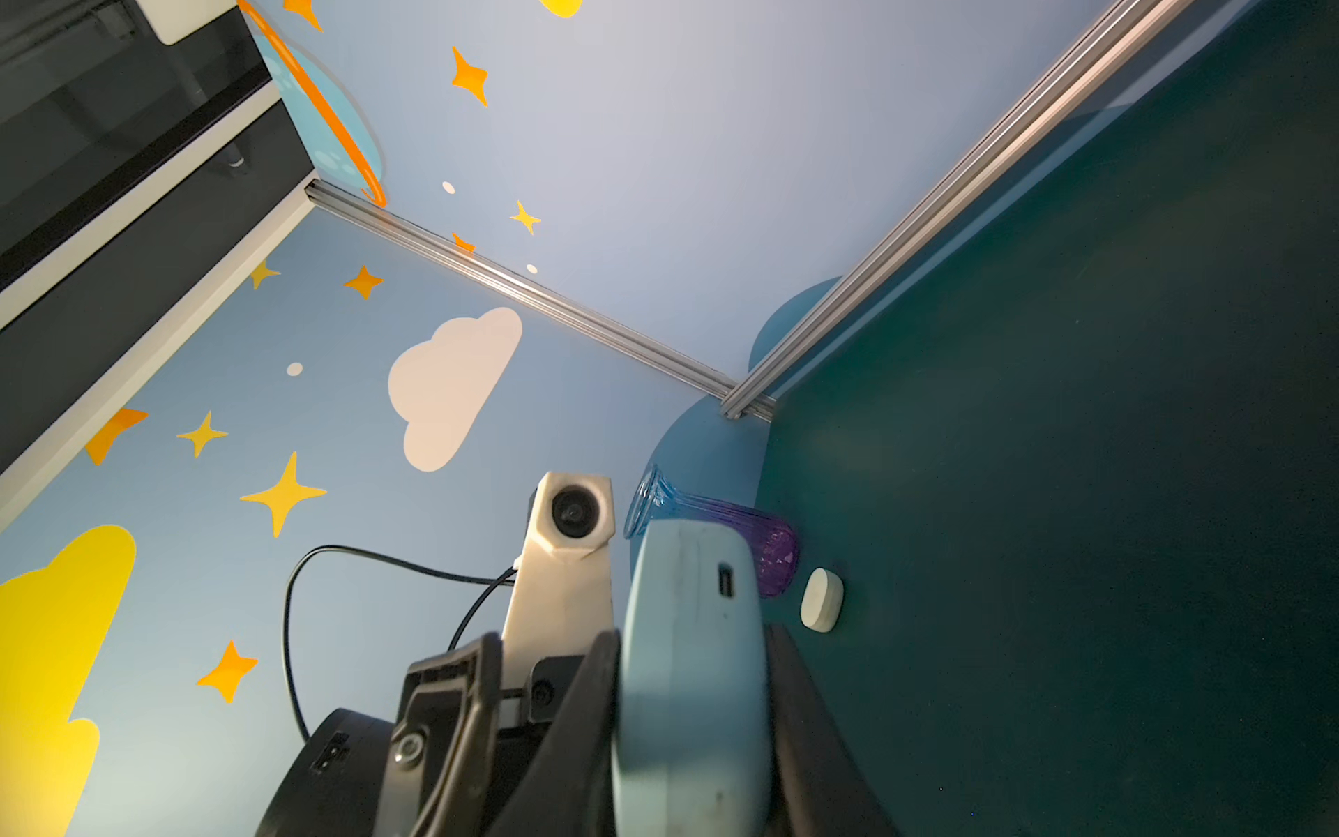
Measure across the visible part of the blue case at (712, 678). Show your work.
Real size ≈ 2.4 cm
Edges: (619, 678), (766, 678)
Size in pixels = 766 - 619 = 147 px
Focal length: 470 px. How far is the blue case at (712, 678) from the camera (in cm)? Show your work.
Depth = focal length × real size / size in pixels = 470 × 2.4 / 147 = 7.7 cm
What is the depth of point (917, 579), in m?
0.414
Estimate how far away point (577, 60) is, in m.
0.546
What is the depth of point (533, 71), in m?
0.573
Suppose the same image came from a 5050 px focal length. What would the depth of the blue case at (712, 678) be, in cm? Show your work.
Depth = focal length × real size / size in pixels = 5050 × 2.4 / 147 = 82.4 cm
